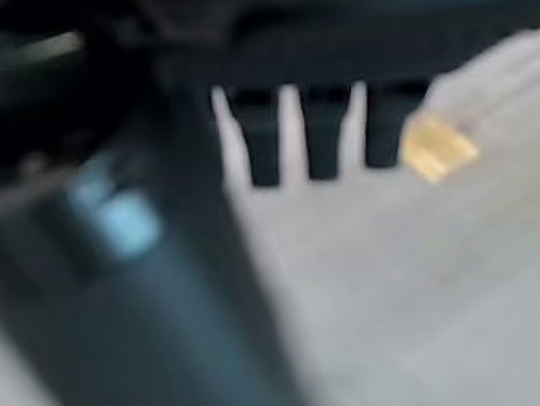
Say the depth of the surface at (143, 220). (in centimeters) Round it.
Around 11 cm.

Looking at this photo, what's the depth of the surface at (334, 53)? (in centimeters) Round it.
7 cm, roughly.

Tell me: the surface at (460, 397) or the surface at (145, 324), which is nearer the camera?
The surface at (145, 324).

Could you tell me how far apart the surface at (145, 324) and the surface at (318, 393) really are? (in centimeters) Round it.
Around 39 cm.

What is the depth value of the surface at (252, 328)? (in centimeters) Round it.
Close to 17 cm.

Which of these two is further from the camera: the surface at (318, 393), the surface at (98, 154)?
It's the surface at (318, 393).

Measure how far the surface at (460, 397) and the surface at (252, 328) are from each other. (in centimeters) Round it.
Just about 39 cm.

